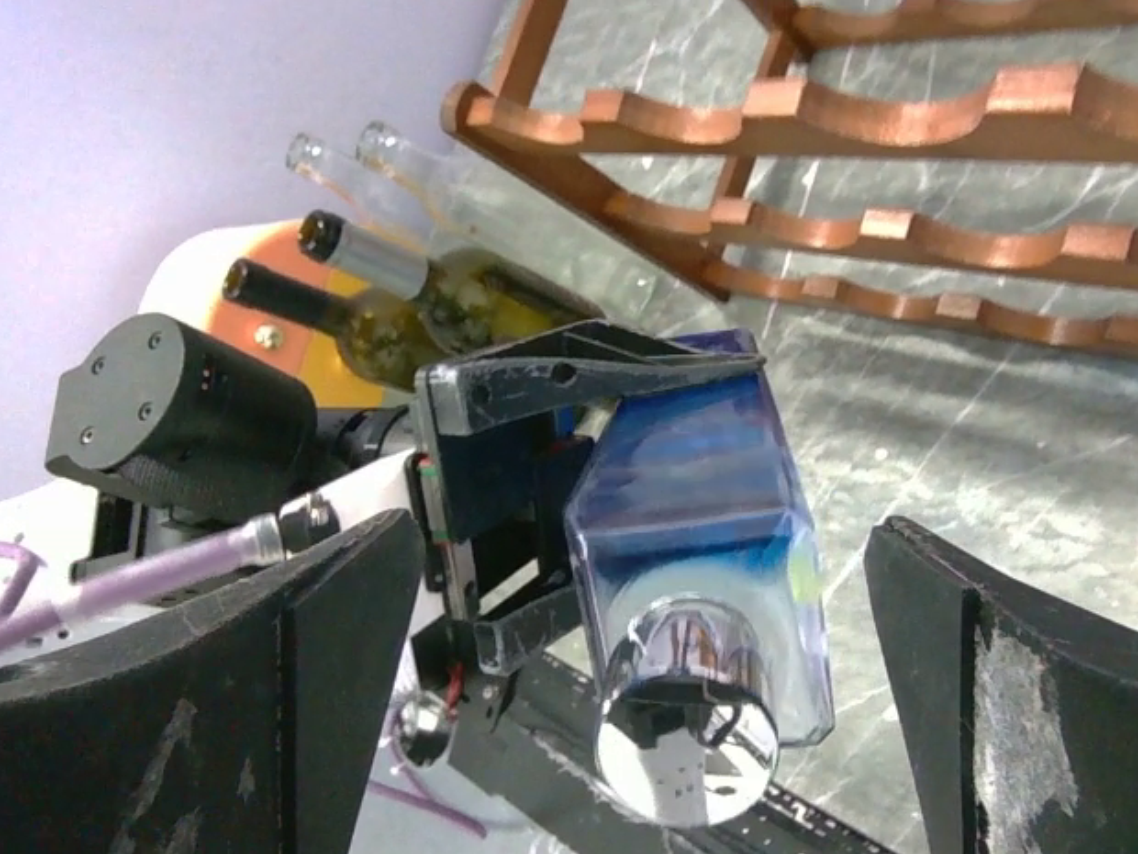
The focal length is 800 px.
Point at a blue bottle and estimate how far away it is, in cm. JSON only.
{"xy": [685, 515], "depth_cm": 20.2}
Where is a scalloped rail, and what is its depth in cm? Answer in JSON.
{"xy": [1052, 114], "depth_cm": 23.4}
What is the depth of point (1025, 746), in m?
0.081
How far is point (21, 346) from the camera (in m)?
0.691
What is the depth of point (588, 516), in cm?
20.9
